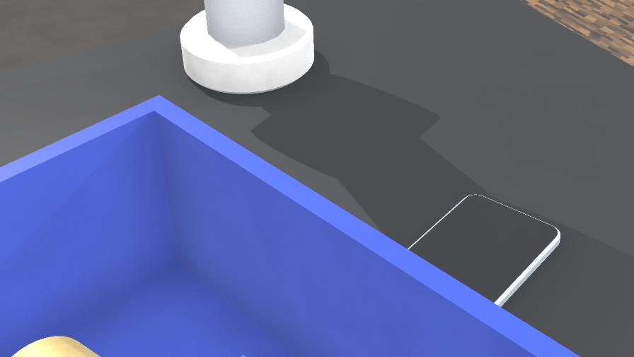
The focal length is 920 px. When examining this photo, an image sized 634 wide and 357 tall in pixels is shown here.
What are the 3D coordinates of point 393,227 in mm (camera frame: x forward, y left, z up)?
(625, -52, -33)

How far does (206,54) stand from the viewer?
29.91 inches

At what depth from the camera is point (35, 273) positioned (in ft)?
1.701

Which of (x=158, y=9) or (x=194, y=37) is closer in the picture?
(x=194, y=37)

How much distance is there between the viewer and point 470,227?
0.610 meters

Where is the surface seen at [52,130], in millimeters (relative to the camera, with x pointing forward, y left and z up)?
(737, 211, 38)

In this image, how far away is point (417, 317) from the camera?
0.420m

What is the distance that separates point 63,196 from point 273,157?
217 mm

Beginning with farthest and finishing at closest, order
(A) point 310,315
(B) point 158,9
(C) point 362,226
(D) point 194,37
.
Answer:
(B) point 158,9, (D) point 194,37, (A) point 310,315, (C) point 362,226

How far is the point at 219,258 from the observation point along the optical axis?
548mm

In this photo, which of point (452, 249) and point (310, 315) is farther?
point (452, 249)

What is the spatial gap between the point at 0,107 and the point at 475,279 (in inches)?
16.96

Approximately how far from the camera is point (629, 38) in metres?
2.469

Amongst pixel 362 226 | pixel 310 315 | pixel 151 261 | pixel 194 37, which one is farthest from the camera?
pixel 194 37

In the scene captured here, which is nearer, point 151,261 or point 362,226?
point 362,226

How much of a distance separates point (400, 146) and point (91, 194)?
0.265m

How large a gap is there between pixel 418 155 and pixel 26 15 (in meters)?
1.166

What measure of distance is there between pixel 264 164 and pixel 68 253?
5.31 inches

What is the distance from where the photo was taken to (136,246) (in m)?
0.565

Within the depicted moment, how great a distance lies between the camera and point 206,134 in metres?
0.507

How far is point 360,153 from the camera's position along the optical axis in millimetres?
698

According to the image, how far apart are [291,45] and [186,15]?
0.909 metres

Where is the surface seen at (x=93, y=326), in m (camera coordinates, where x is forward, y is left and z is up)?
(0.554, 0.135, -0.089)
